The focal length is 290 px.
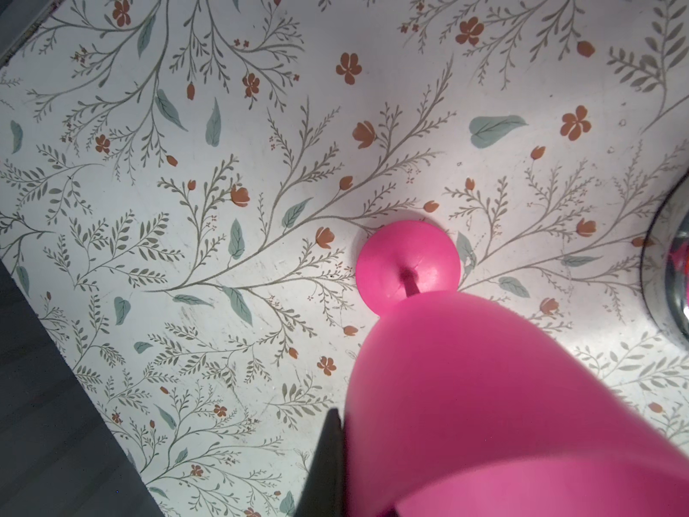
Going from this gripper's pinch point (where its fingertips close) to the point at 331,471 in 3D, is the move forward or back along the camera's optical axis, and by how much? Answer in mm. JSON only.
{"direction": "back", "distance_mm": 27}

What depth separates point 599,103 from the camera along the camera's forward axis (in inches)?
6.65

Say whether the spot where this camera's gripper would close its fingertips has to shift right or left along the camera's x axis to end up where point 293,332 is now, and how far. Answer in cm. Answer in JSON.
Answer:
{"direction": "left", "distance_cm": 4.2}

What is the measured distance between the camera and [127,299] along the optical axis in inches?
10.93

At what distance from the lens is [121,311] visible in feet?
0.927

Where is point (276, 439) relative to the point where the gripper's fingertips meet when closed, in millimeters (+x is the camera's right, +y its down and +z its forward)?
(-65, 115, 190)

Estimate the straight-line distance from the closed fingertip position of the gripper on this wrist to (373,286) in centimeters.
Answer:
12.3

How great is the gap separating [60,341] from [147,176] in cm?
21.7

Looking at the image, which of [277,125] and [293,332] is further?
[293,332]

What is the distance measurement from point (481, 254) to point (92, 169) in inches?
12.78

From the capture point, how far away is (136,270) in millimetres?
267

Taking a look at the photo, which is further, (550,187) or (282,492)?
(282,492)

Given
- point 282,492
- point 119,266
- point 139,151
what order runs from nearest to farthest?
point 139,151, point 119,266, point 282,492

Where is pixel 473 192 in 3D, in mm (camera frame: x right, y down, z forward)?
(86, -41, 194)

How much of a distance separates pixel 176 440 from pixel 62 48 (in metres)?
0.353

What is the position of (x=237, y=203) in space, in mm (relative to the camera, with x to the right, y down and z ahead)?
(-85, -41, 231)

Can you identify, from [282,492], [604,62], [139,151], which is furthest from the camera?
[282,492]

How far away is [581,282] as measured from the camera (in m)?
0.194

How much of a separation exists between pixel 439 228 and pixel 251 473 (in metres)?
0.300

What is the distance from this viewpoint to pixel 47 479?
1.015 feet

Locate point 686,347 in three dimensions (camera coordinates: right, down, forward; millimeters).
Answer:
(218, 53, 185)

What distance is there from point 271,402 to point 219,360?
0.201 feet

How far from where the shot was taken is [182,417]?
30.3 centimetres

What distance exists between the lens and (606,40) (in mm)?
161

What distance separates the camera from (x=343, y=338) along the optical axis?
0.793 ft

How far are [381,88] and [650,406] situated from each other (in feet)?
0.919

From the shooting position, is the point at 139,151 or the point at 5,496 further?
the point at 5,496
